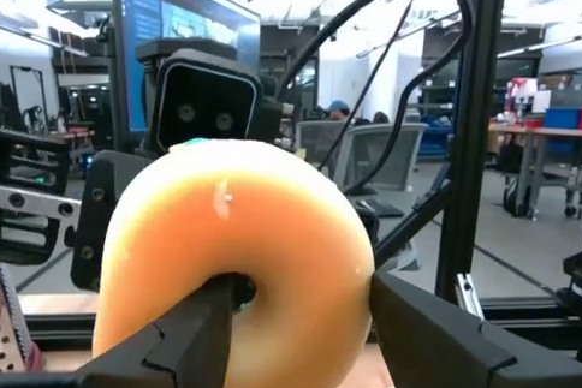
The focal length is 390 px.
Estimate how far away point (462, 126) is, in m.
0.50
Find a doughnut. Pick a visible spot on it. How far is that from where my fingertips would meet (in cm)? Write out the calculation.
Where the fingertips would meet: pixel (299, 286), depth ≈ 11.0 cm
Doughnut: pixel (229, 208), depth ≈ 8.7 cm
Forward = object depth - fingertip depth = 8.7 - 11.0 = -2.3 cm
Right of the fingertips ≈ -1.8 cm
Down from the fingertips ≈ -2.1 cm
Straight-line distance = √(forward² + right² + down²) = √((-2.3)² + (-1.8)² + (-2.1)²) = 3.6 cm
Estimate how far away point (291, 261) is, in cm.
9.4
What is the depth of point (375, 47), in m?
5.02
